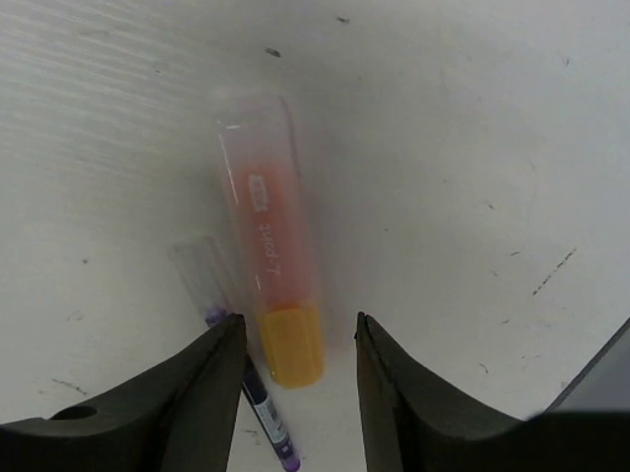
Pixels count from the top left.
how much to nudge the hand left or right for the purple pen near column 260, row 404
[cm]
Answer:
2.1 cm to the left
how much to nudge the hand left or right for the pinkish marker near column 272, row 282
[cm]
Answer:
1.1 cm to the left
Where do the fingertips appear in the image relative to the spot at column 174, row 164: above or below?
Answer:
below
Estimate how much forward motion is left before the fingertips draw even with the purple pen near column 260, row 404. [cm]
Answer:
0.8 cm
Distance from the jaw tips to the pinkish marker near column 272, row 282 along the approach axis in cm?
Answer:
2.5 cm
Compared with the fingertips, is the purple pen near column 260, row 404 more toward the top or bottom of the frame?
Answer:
bottom
